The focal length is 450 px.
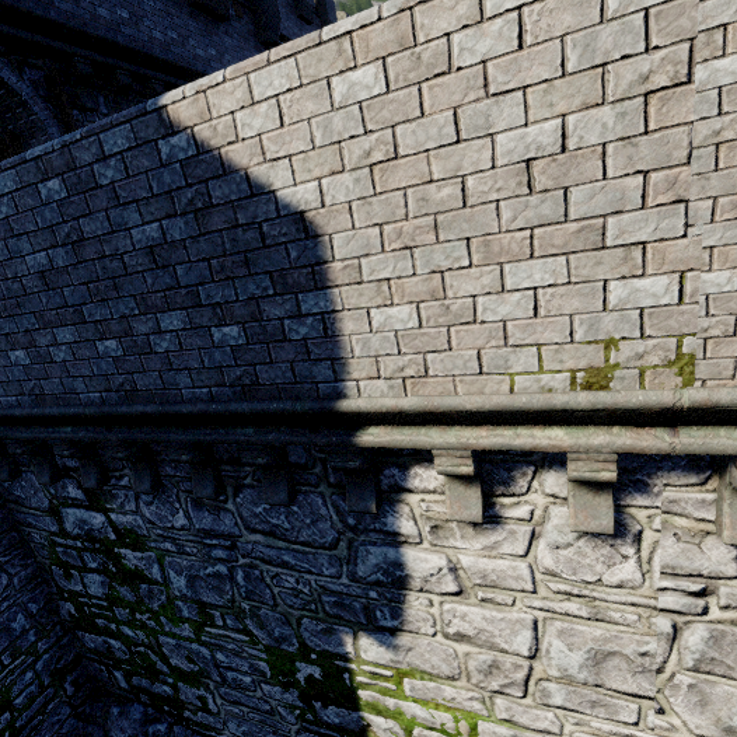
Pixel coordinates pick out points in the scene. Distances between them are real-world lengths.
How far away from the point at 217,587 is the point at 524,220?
231 inches

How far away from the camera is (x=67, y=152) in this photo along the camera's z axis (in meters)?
3.78

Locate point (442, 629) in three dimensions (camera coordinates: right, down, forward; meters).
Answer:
(0.79, 2.83, 4.82)

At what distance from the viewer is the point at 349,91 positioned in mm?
2886

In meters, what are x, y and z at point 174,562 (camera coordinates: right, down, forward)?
(-2.74, 2.74, 6.12)

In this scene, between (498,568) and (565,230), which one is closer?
(565,230)

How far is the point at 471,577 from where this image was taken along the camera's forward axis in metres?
4.45

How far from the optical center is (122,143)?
141 inches

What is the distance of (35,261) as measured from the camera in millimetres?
4353

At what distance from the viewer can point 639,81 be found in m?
2.42

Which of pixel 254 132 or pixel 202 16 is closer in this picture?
pixel 254 132

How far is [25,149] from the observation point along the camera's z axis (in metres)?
8.57

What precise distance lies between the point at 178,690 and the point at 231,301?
732 centimetres

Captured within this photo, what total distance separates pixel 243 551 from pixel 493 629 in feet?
9.96

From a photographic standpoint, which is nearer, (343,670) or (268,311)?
(268,311)

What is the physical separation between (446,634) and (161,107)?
18.3ft

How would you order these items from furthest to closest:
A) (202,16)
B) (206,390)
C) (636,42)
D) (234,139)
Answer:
(202,16) → (206,390) → (234,139) → (636,42)

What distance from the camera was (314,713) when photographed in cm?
618

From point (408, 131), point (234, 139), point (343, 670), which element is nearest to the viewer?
point (408, 131)

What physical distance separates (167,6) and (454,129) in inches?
473

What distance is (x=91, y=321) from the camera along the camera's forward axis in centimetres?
437

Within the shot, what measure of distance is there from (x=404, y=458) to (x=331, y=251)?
2063 mm

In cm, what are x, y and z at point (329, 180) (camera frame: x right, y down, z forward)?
(-27, -129, 311)
